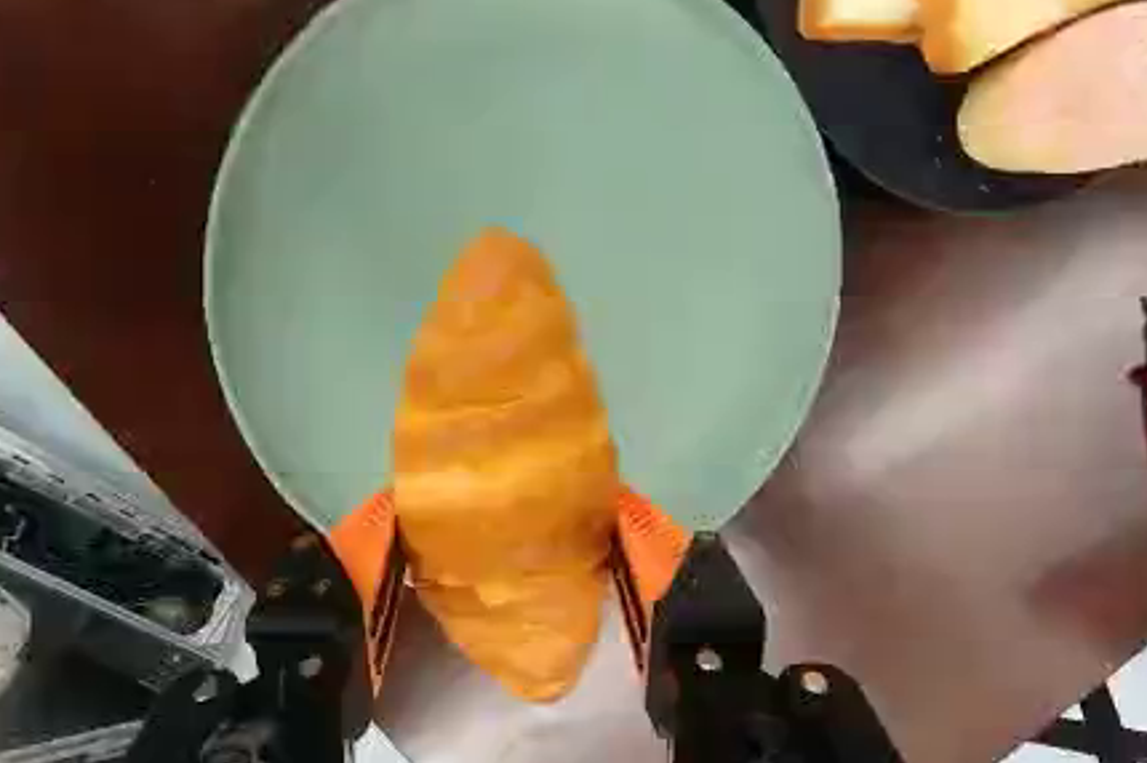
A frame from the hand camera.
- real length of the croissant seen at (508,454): 11.6cm
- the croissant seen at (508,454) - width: 5.9cm
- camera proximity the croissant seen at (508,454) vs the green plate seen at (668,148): the croissant
